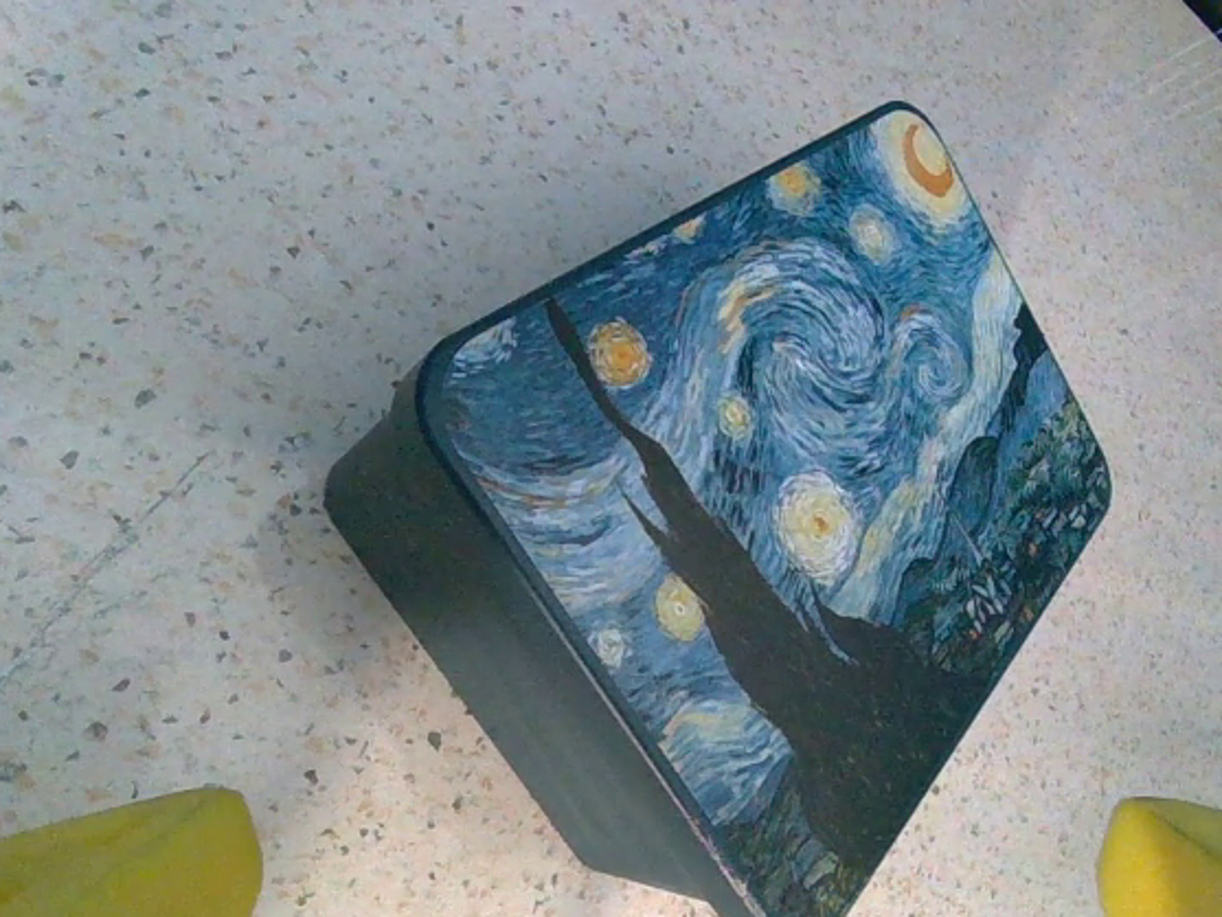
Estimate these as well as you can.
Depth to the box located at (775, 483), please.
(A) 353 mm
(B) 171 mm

B

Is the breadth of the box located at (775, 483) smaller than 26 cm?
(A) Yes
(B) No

A

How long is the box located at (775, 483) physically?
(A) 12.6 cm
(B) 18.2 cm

B

